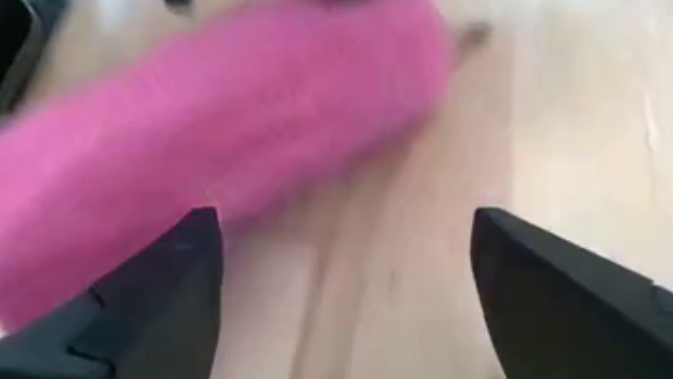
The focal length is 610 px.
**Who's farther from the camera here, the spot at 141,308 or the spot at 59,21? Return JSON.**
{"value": "spot at 59,21"}

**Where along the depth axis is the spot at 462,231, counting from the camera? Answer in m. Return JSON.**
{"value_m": 0.145}

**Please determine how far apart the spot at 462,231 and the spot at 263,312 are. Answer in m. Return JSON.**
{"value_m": 0.049}

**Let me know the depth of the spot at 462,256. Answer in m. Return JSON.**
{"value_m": 0.142}

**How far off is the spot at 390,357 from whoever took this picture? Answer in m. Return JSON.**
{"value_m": 0.133}

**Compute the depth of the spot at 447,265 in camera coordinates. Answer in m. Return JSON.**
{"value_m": 0.141}

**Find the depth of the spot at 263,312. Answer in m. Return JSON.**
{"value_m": 0.139}

